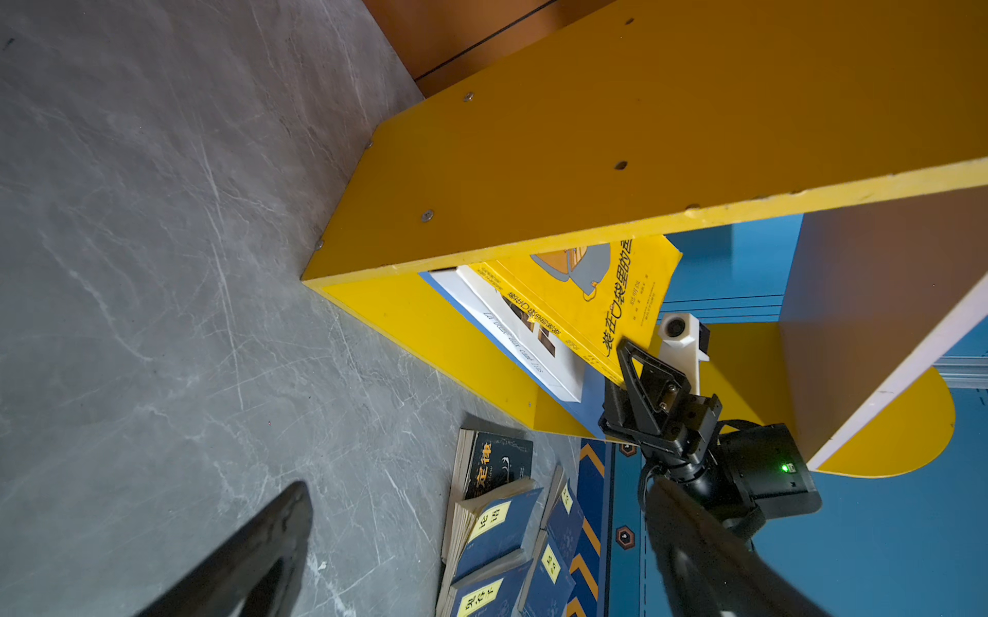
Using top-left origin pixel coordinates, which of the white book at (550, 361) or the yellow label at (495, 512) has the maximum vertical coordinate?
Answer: The yellow label.
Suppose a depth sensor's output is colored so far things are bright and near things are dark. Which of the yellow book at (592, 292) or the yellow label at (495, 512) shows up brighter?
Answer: The yellow label.
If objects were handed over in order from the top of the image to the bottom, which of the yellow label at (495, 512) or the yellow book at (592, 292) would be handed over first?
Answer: The yellow book.
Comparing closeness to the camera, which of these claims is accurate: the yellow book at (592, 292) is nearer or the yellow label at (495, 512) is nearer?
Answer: The yellow book is nearer.
